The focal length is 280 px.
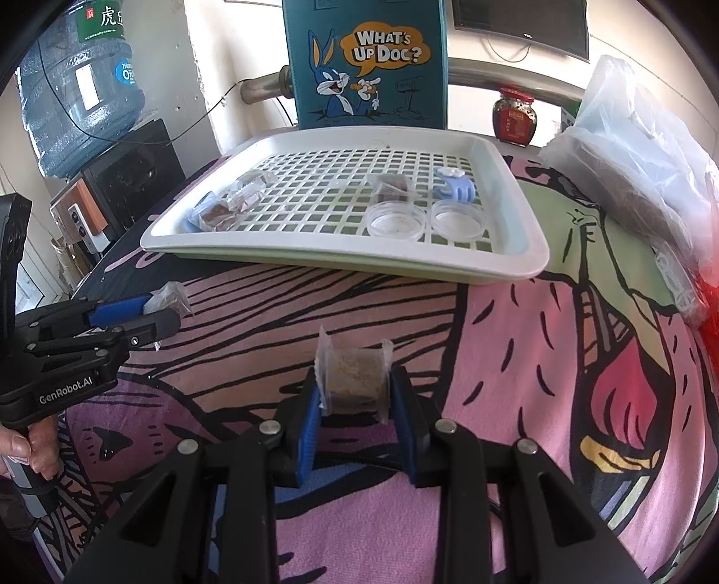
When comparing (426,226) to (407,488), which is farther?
(426,226)

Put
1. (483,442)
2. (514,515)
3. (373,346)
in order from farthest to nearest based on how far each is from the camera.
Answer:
(373,346), (483,442), (514,515)

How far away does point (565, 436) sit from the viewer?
3.71 inches

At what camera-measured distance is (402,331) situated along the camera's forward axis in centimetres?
14.7

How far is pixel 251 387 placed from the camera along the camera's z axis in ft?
0.435

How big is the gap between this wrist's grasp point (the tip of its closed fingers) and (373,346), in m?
0.021

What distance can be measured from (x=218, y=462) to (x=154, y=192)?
0.540 m

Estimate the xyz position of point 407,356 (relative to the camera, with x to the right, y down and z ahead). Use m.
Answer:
(0.026, 0.027, 0.137)

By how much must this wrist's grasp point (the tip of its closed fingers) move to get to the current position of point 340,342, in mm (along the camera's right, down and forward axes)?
(-10, -16, 17)

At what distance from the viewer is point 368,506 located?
3.59 inches

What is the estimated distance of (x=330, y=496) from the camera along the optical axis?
0.095 meters

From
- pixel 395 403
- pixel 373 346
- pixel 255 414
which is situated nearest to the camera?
pixel 395 403

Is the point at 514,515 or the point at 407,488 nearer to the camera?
the point at 514,515

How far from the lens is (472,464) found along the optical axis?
0.058 metres

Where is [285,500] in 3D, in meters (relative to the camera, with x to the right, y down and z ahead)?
(-0.031, 0.085, 0.095)

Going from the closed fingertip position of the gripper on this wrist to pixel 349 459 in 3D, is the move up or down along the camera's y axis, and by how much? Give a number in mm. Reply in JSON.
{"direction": "down", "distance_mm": 31}

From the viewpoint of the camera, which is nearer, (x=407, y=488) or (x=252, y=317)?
(x=407, y=488)

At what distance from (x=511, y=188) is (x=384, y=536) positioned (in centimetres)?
23.5

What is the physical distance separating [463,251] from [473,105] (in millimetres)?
502

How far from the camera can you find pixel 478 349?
13.4 cm

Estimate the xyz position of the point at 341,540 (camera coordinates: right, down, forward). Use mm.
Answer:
(-6, 96, 82)

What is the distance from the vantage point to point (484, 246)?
0.171 m

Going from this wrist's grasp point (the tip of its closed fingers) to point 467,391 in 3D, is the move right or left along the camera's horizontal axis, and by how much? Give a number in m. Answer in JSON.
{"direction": "right", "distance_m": 0.052}

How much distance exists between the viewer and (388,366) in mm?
118

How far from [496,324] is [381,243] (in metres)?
0.079

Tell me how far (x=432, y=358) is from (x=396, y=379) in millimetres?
39

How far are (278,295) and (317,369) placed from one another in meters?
0.078
